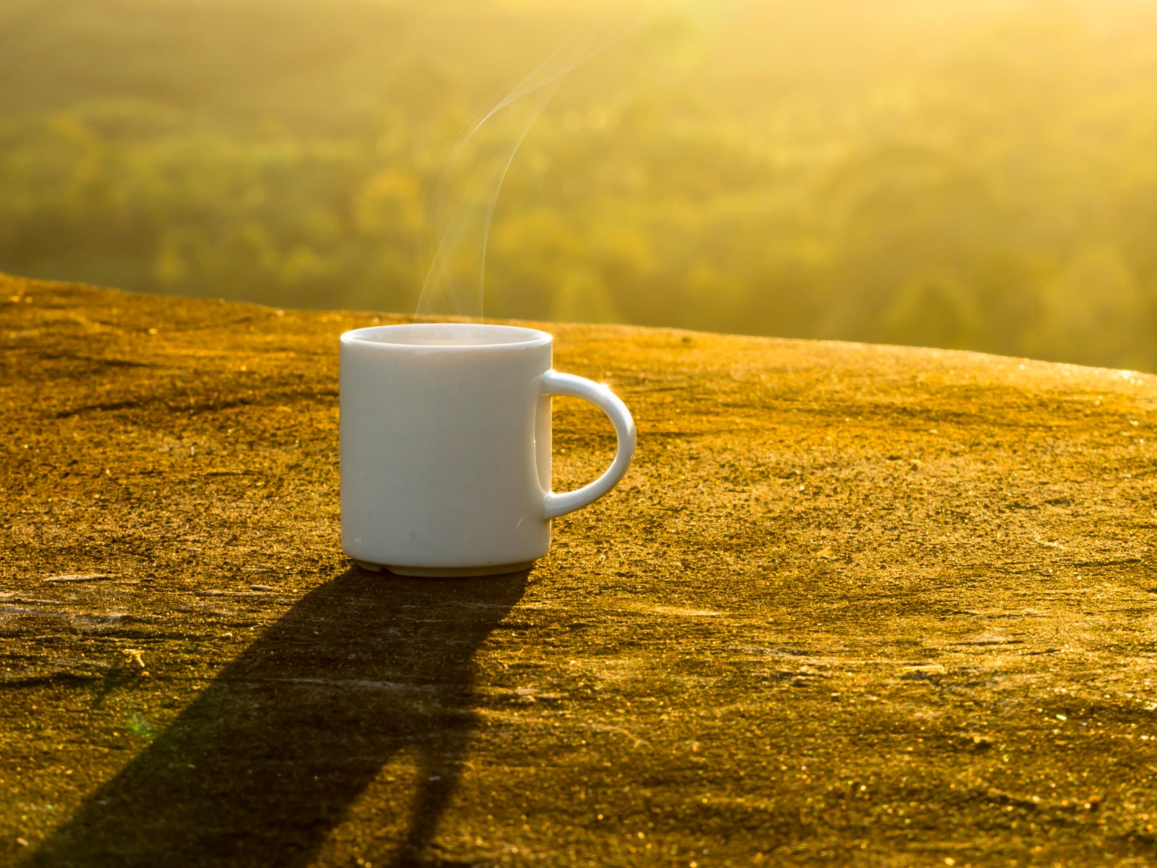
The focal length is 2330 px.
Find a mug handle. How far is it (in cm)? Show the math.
Position in the image: (618, 425)
Endpoints: (587, 505), (590, 381)
Size in pixels = sqrt((590 - 587)^2 + (505 - 381)^2) = 124 px
Actual size ≈ 4.9 cm
Depth = focal length * actual size / size in pixels = 2330 * 4.9 / 124 = 92.1 cm
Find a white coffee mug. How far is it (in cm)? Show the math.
Position in the image: (458, 446)
Endpoints: (342, 538), (567, 373)
Size in pixels = sqrt((567 - 342)^2 + (538 - 373)^2) = 279 px
Actual size ≈ 11.0 cm
Depth = focal length * actual size / size in pixels = 2330 * 11.0 / 279 = 91.9 cm
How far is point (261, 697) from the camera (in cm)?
81.1
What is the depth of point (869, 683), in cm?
82.6
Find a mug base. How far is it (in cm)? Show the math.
Position in the image: (446, 569)
Endpoints: (348, 558), (536, 563)
Size in pixels = sqrt((536 - 348)^2 + (563 - 558)^2) = 188 px
Actual size ≈ 7.5 cm
Depth = focal length * actual size / size in pixels = 2330 * 7.5 / 188 = 93.0 cm
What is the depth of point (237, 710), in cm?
80.2
